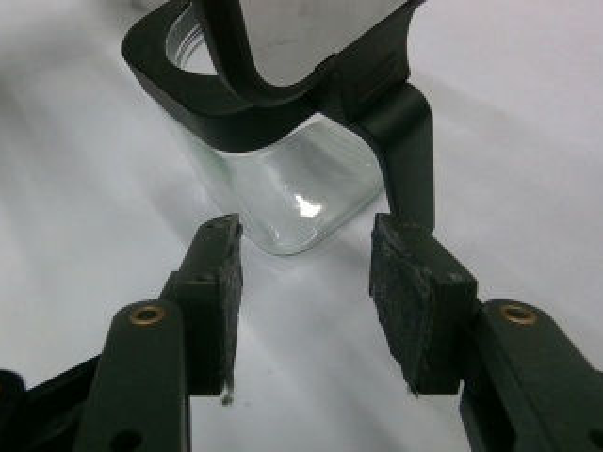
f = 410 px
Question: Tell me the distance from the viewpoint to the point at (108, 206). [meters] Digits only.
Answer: 0.205

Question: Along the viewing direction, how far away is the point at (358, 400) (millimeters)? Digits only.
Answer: 137

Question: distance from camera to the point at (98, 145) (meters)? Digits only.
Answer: 0.233

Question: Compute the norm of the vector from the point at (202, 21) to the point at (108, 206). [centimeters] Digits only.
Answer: 16.5

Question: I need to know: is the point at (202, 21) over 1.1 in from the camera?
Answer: Yes.

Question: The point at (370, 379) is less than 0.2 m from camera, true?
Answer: Yes.

